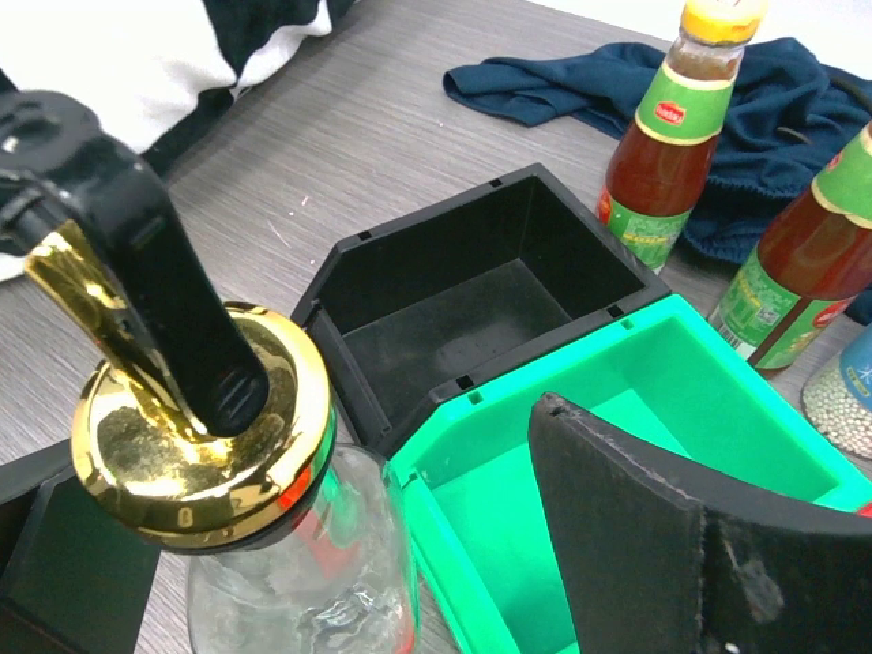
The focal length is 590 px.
- How far does the green plastic bin at pixel (651, 371) sit from the gripper fingertips?
(A) 41.5 centimetres
(B) 24.4 centimetres
(C) 70.7 centimetres
(D) 120.3 centimetres
- B
- Which way is the black plastic bin at pixel (487, 278) from the gripper, left or right?
(A) right
(B) left
- A
- From the tips of the fingers, how far is it to the blue cloth at pixel (804, 105)?
(A) 5.5 centimetres
(B) 42.5 centimetres
(C) 21.5 centimetres
(D) 10.9 centimetres
- B
